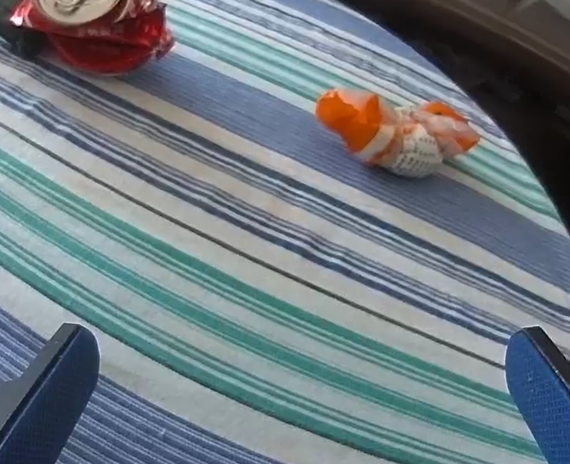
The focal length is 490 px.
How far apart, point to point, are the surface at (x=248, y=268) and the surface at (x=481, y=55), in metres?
0.398 metres.
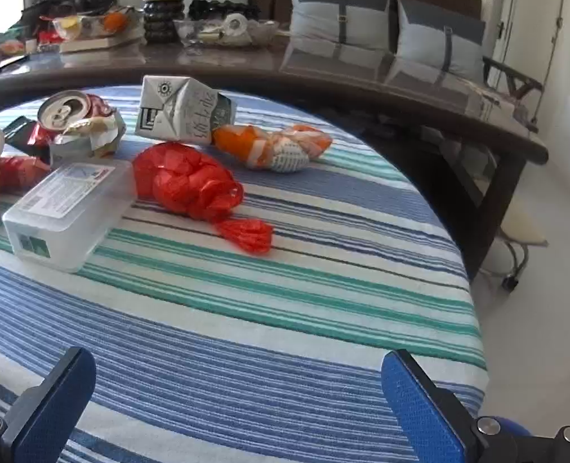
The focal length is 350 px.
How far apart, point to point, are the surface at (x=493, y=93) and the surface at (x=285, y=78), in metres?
1.501 metres.
